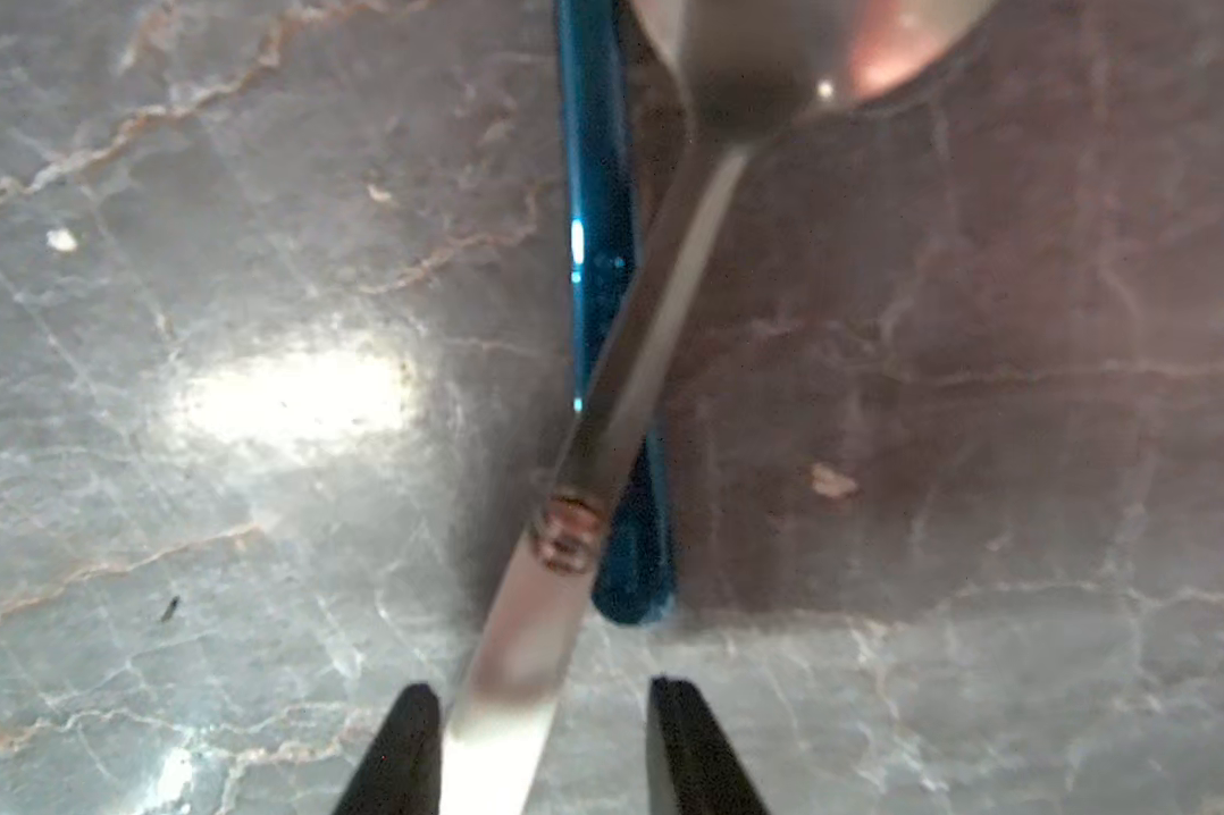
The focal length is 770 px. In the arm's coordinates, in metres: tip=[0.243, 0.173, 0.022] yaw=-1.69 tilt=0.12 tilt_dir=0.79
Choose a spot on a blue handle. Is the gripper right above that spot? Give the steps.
Blue handle: at (586, 102)
Spot straight below the gripper: (556, 640)
Offset right in the image ≈ 0.003 m
Offset up in the image ≈ 0.070 m
Image right, in the arm's axes = (cos(yaw), sin(yaw)) = (cos(-1.69), sin(-1.69)) = (-0.119, -0.993)
Image up, in the arm's axes = (-sin(yaw), cos(yaw)) = (0.993, -0.119)
Move = offset right * image right + offset up * image up = 0.003 * (-0.119, -0.993) + 0.070 * (0.993, -0.119) = (0.069, -0.011) m
New position = tip + move = (0.243, 0.173) + (0.069, -0.011) = (0.312, 0.162) m
Distance to move = sqrt(0.069^2 + (-0.011)^2) = 0.070 m
Lined up (within 0.02 m)? 0.070 >= 0.02, so no
